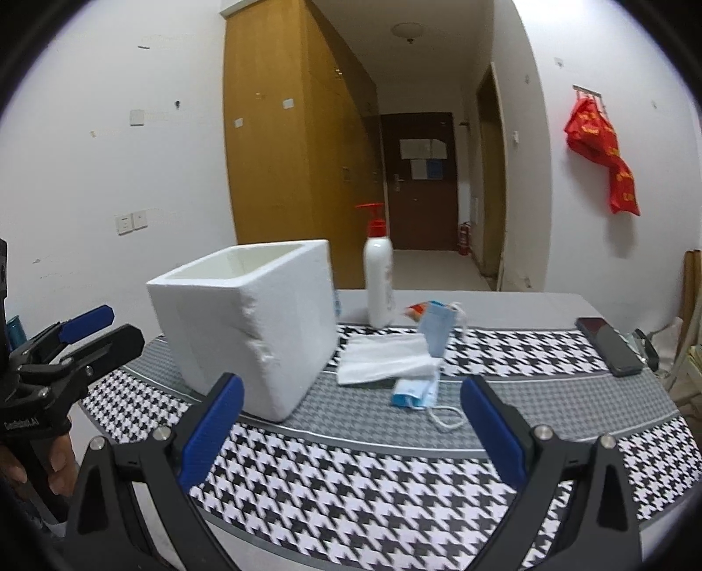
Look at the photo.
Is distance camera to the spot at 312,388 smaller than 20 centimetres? no
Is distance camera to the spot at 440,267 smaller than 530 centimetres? yes
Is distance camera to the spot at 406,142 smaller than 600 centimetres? yes
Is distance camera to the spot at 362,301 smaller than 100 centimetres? yes
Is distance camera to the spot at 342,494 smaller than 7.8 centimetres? no
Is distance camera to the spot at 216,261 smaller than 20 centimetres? no
